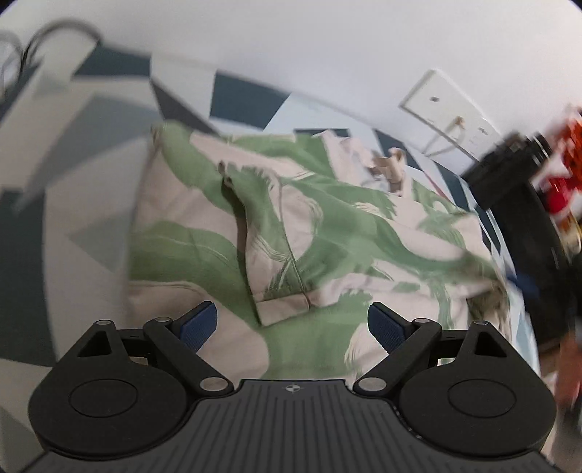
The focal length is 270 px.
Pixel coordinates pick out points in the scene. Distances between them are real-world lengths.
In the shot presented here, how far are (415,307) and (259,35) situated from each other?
33.8 centimetres

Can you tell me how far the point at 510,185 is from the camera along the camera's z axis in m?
0.458

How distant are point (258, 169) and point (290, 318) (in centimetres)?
11.6

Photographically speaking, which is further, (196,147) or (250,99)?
(250,99)

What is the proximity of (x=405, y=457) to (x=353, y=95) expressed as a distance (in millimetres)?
395

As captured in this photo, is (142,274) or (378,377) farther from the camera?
(142,274)

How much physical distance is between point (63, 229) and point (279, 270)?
143mm

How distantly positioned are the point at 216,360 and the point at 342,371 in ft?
0.275

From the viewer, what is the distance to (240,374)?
139 millimetres

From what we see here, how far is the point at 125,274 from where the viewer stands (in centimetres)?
13.1

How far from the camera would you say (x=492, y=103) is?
0.344m

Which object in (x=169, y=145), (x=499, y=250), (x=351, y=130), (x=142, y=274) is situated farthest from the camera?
(x=499, y=250)

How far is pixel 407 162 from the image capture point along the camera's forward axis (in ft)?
1.325

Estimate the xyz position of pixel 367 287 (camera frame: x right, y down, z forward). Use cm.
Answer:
(6.0, 3.5, 21.5)

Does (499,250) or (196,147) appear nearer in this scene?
(196,147)

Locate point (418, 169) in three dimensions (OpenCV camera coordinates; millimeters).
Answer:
(212, -126, 416)

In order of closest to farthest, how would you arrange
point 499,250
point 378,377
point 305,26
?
1. point 378,377
2. point 305,26
3. point 499,250

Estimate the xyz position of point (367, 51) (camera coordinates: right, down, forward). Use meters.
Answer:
(0.095, -0.245, 0.275)

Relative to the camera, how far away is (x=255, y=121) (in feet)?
0.856

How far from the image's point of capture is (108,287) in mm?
123

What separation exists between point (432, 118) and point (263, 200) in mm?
360

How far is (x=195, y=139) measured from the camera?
19.5 centimetres

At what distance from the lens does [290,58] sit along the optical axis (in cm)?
28.0
